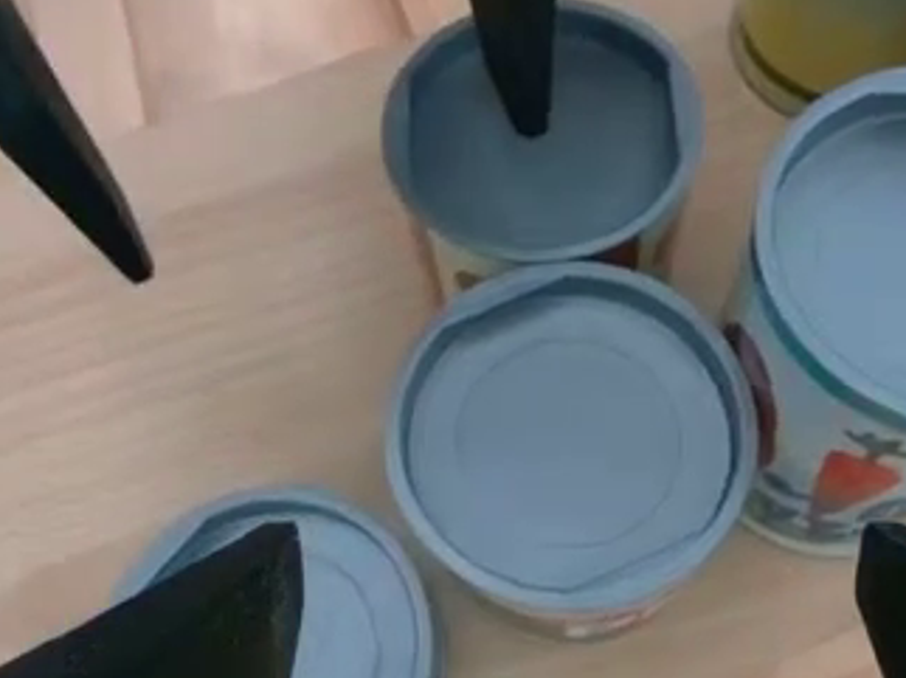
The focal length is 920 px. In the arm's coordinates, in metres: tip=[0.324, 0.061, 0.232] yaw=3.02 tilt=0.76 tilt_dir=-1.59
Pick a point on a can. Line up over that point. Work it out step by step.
Can: pixel (572, 454)
Where the gripper would land: (596, 612)
Gap right in the image ≈ -0.004 m
Gap up in the image ≈ 0.029 m
Image right, in the arm's axes = (cos(yaw), sin(yaw)) = (cos(3.02), sin(3.02)) = (-0.993, 0.121)
Image up, in the arm's axes = (-sin(yaw), cos(yaw)) = (-0.121, -0.993)
Move = gap right × image right + gap up × image up = -0.004 × (-0.993, 0.121) + 0.029 × (-0.121, -0.993) = (0.000, -0.029) m
Goal = tip + move = (0.324, 0.061) + (0.000, -0.029) = (0.324, 0.032) m
Length of the move = √(0.000² + (-0.029)²) = 0.029 m
Lined up already (within 0.02 m)? 0.029 ≥ 0.02, so no
